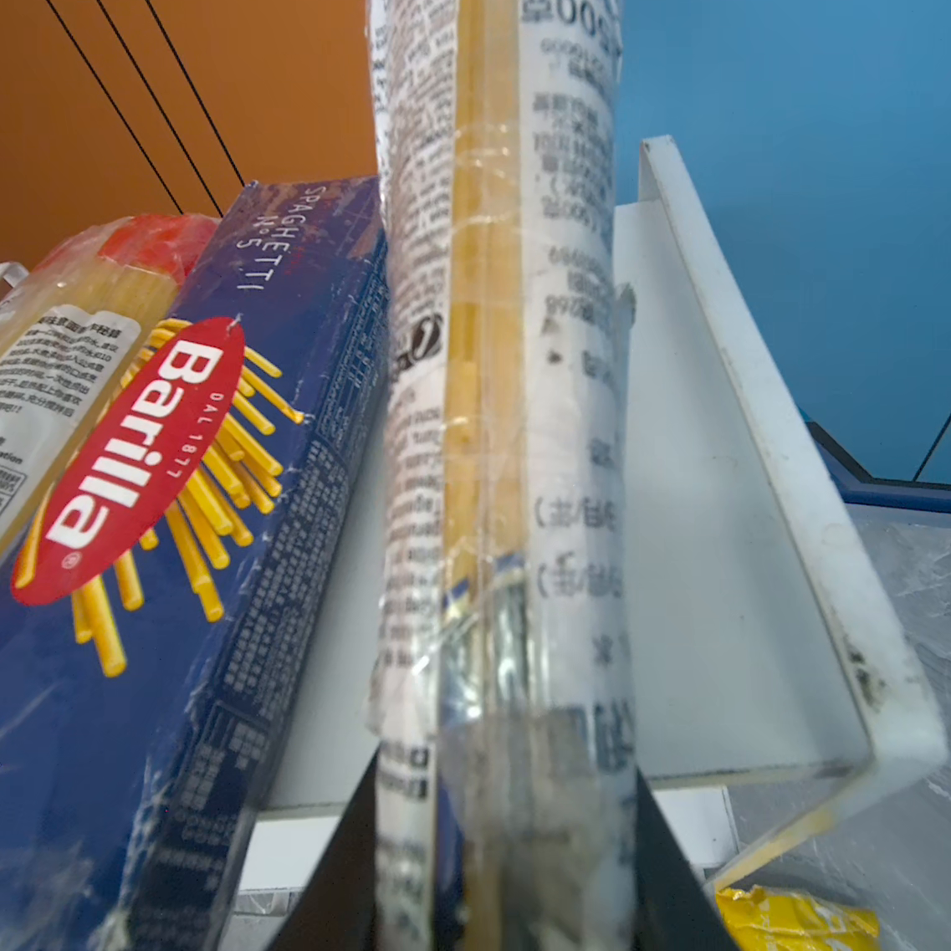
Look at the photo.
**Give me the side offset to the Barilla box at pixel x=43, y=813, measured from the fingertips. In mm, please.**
71 millimeters to the left.

